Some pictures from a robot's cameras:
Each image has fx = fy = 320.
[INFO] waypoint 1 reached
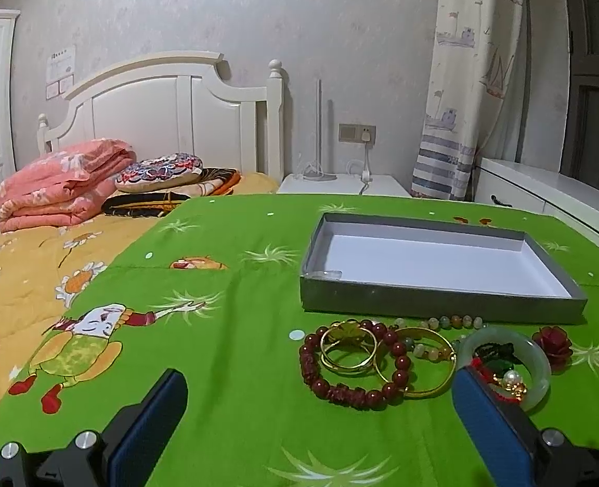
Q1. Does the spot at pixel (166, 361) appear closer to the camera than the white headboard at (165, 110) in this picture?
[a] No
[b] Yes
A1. [b] Yes

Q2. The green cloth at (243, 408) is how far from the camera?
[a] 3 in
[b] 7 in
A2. [b] 7 in

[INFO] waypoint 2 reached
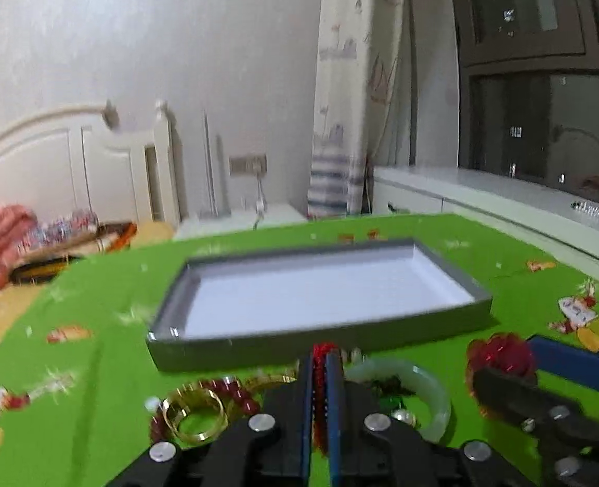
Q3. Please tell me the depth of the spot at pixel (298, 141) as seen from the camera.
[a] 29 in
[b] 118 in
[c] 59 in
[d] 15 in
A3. [c] 59 in

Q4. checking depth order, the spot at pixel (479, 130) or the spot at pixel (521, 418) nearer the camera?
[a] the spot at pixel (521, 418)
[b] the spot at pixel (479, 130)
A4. [a] the spot at pixel (521, 418)

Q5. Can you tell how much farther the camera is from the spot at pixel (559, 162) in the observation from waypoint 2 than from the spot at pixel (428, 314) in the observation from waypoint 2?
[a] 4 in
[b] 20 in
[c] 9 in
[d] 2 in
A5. [b] 20 in

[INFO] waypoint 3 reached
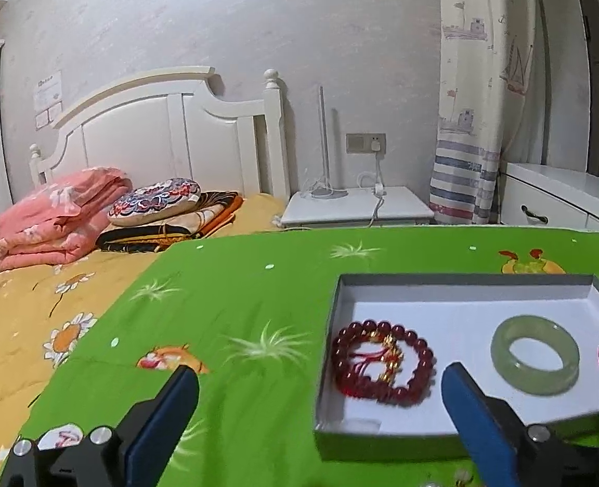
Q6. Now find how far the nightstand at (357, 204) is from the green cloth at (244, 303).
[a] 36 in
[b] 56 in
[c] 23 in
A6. [a] 36 in

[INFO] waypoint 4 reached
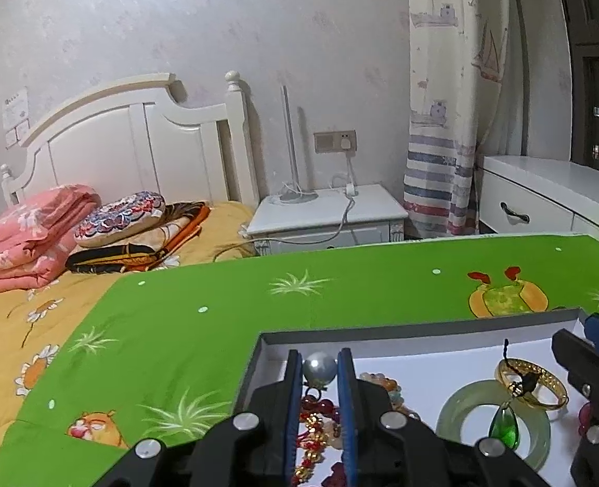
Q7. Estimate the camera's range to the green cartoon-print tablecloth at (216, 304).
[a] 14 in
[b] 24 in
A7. [a] 14 in

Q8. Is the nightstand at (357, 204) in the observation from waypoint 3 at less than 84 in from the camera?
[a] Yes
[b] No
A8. [a] Yes

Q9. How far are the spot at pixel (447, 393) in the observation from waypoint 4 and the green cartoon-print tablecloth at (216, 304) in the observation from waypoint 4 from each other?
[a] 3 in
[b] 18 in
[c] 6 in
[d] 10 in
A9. [d] 10 in

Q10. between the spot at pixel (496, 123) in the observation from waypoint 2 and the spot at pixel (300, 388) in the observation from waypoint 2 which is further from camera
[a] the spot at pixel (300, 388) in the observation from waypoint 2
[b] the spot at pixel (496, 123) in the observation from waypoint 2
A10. [b] the spot at pixel (496, 123) in the observation from waypoint 2

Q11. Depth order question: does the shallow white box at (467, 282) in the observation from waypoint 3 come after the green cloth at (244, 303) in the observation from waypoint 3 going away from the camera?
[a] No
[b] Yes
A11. [a] No

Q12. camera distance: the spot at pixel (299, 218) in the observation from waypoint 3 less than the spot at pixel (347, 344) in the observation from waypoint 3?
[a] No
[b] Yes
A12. [a] No

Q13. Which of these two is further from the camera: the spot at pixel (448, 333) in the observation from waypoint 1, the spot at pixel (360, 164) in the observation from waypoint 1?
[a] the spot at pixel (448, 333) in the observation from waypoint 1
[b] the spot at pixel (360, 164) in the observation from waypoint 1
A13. [b] the spot at pixel (360, 164) in the observation from waypoint 1

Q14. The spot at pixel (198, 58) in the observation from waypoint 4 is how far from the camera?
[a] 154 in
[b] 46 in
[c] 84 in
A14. [b] 46 in

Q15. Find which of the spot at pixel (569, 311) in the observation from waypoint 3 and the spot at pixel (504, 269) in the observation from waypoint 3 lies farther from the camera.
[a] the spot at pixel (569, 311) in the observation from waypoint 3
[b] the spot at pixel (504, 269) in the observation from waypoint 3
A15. [b] the spot at pixel (504, 269) in the observation from waypoint 3

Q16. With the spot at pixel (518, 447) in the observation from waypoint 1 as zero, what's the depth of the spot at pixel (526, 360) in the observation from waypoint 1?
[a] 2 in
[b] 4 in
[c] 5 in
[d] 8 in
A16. [c] 5 in

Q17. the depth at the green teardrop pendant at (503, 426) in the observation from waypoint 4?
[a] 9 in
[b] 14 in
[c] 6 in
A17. [c] 6 in

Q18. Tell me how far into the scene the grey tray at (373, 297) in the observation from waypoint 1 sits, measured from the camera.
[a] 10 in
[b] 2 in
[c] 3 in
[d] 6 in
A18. [a] 10 in

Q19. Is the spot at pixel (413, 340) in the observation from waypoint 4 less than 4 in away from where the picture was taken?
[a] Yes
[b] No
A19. [b] No

